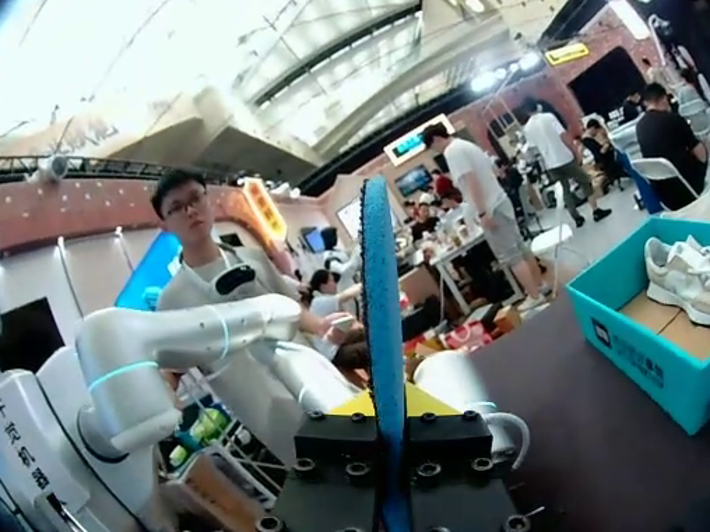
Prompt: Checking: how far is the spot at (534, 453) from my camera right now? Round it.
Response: I'd estimate 0.33 meters.

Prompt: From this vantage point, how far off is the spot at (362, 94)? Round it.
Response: Depth: 6.37 meters.

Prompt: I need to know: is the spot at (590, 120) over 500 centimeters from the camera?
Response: no

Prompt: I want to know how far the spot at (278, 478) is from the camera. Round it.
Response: Looks like 1.69 meters.

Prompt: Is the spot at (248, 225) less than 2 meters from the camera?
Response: no

